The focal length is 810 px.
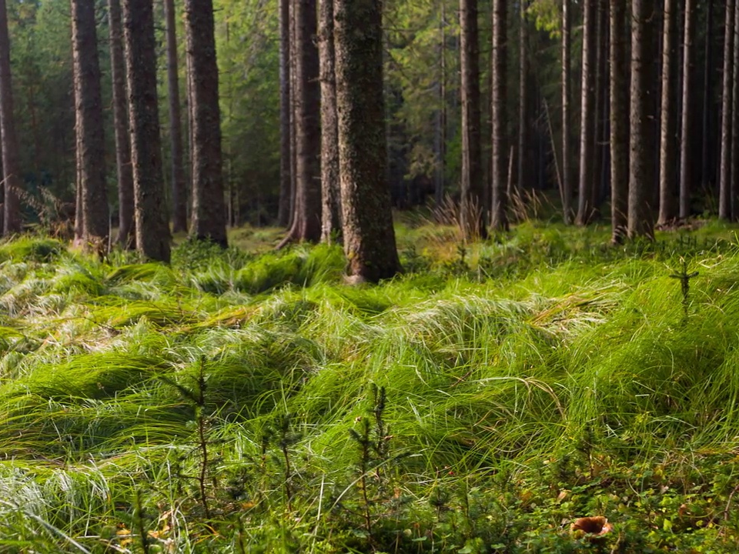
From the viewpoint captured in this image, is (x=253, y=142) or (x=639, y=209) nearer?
(x=639, y=209)

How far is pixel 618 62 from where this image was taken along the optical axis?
36.5 feet

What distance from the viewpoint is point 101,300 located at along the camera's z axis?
637 cm

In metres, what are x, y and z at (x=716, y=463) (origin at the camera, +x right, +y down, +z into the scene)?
(1.31, 0.71, 3.16)

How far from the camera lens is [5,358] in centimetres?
460

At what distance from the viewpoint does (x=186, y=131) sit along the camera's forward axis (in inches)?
1339

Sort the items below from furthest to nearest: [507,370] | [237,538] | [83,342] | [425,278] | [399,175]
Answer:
1. [399,175]
2. [425,278]
3. [83,342]
4. [507,370]
5. [237,538]

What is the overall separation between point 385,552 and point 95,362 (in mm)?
2342

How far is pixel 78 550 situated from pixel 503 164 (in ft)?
41.6

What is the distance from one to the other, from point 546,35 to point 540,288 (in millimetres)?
26059

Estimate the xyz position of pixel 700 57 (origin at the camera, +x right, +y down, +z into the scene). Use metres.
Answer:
(11.80, -7.86, 29.79)

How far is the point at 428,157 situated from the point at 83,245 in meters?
19.9

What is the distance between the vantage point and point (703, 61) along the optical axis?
2988 cm

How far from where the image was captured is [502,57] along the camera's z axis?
13673 mm

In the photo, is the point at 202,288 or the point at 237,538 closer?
the point at 237,538

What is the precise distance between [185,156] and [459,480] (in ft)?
112

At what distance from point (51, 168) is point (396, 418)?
30.9 meters

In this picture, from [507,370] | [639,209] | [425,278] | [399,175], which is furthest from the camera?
[399,175]

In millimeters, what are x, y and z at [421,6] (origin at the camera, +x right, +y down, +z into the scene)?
(1055, -5531, 16708)

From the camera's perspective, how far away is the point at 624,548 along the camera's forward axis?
2597 mm

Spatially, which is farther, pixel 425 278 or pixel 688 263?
pixel 425 278

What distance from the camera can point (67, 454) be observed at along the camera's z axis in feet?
11.2

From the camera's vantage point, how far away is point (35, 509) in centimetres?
268
